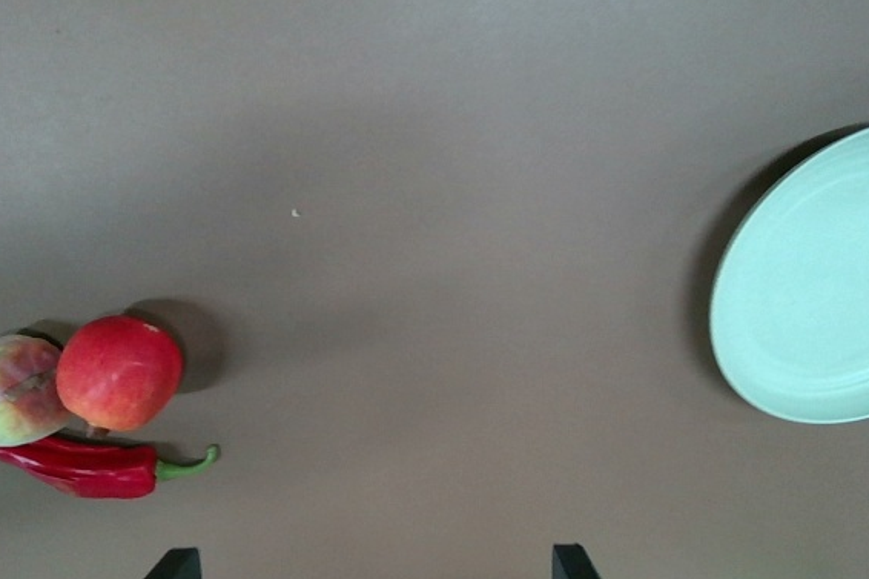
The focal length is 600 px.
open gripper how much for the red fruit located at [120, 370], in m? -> 0.075
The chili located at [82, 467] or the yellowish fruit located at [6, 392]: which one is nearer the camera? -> yellowish fruit
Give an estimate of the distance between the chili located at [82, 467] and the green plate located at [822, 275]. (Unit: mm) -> 572
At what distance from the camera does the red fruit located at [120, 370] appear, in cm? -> 38.5
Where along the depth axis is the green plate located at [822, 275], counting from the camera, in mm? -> 427
